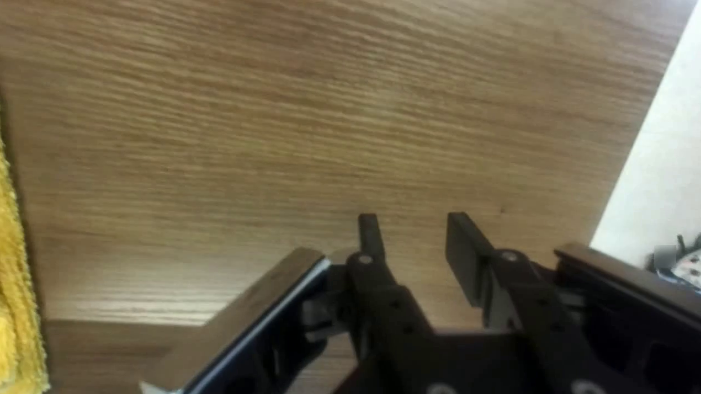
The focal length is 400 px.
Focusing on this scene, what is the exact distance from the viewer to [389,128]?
20.4 cm

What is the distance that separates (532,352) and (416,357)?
0.025m

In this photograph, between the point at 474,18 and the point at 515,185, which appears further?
the point at 515,185

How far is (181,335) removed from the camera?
22.7 centimetres

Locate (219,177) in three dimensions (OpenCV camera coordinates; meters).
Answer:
(-0.064, -0.009, 0.200)

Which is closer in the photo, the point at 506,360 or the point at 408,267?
the point at 506,360

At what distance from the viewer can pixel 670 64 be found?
0.216 m

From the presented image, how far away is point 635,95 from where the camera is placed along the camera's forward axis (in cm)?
22.0

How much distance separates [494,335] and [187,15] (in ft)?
0.557

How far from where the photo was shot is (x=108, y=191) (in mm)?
193

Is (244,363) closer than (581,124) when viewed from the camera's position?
Yes

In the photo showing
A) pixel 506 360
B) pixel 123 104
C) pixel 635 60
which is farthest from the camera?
pixel 635 60

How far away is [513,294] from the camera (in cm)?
10.0

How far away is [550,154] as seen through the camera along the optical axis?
0.224 m

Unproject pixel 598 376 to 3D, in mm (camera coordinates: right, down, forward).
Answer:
(44, 32, 72)

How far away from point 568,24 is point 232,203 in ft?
0.621

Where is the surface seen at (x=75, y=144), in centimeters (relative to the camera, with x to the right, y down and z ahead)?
(-12.5, -2.4, 18.4)

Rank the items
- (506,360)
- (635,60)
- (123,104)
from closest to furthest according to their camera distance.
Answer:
1. (506,360)
2. (123,104)
3. (635,60)

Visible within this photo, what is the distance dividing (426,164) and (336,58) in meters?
0.072

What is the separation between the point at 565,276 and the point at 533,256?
129 millimetres

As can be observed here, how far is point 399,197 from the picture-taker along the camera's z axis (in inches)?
8.63

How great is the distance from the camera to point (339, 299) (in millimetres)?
118

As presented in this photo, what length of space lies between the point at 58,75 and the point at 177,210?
76mm
